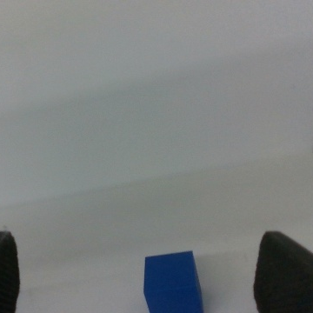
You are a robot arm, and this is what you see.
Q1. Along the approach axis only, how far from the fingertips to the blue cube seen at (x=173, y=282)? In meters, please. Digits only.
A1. 0.195

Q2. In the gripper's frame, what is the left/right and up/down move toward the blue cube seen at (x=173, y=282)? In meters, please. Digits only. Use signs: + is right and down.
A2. (0.044, 0.161)

